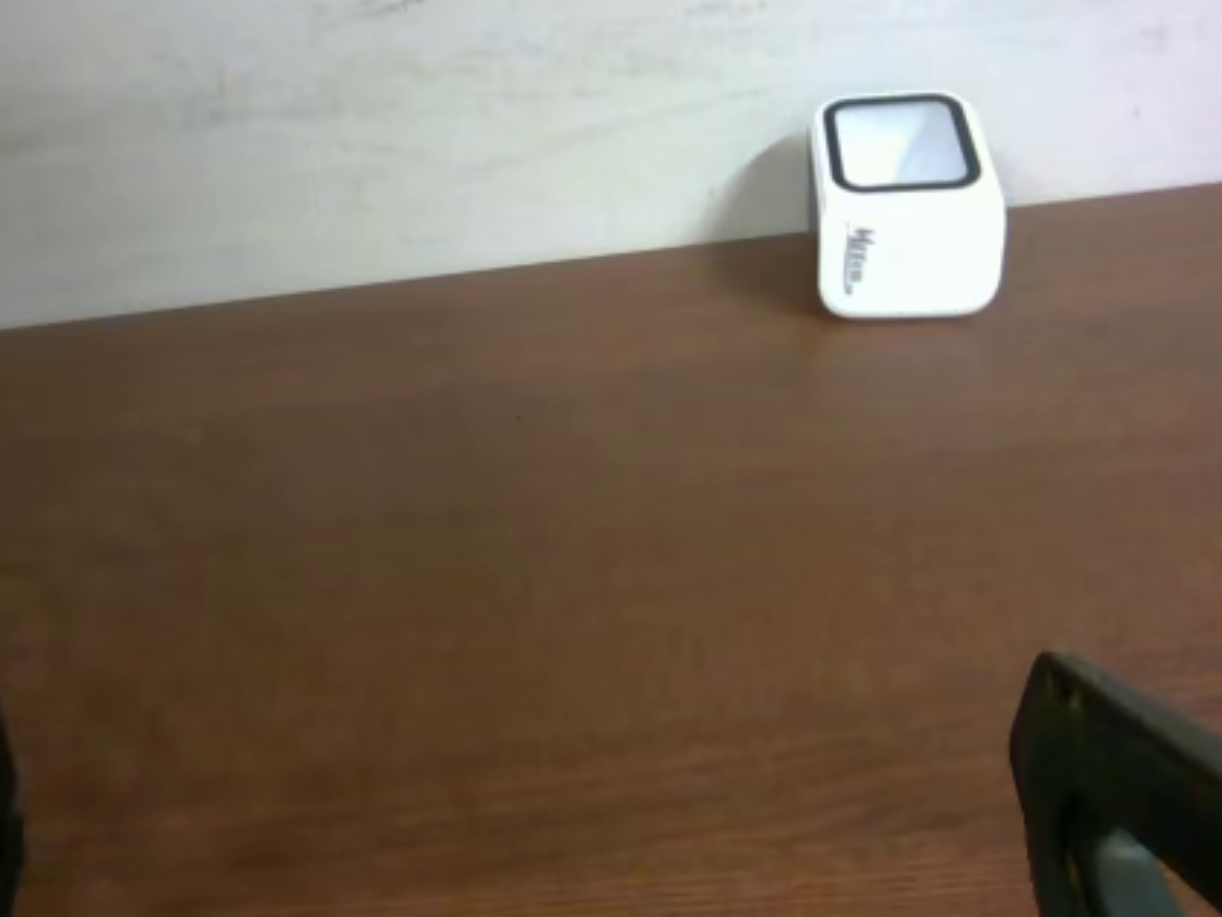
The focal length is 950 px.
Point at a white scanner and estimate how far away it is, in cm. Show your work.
Location: (912, 205)
Edges: (818, 210), (1001, 201)
Apparent span = sqrt((1001 - 818)^2 + (210 - 201)^2) = 183 px
Physical span ≈ 8.9 cm
Depth = focal length * physical span / apparent span = 950 * 8.9 / 183 = 46.2 cm
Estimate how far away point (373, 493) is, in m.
0.43
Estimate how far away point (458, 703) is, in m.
0.32
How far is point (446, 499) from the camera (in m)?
0.42
